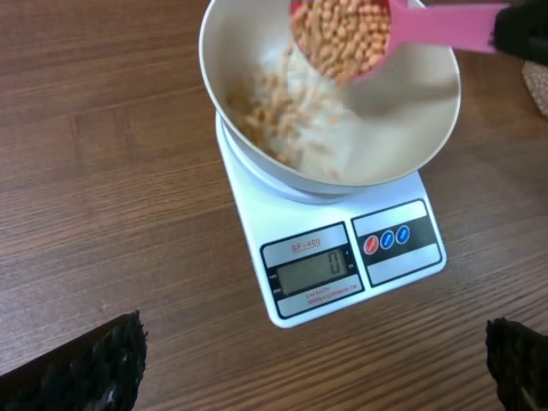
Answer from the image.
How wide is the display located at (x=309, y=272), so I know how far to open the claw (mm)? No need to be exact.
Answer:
20
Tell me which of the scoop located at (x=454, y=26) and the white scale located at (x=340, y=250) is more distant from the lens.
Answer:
white scale
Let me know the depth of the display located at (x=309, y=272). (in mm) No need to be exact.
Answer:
272
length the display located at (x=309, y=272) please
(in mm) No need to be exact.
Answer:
49
